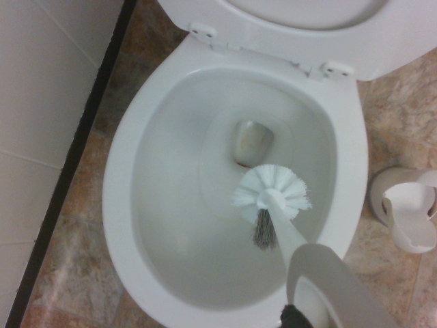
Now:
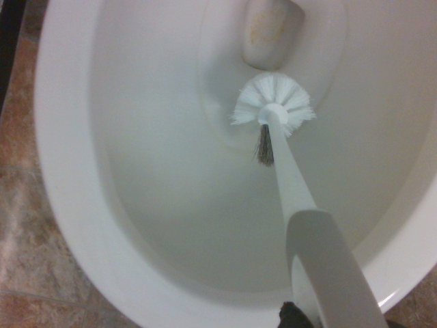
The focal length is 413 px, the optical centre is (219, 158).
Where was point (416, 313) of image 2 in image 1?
out of view
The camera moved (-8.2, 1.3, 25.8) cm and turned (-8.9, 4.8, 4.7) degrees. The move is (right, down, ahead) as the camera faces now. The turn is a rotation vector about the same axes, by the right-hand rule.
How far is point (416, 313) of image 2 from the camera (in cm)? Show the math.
Match in image 1: out of view, so can't triangulate
Estimated depth ≈ 71.8 cm
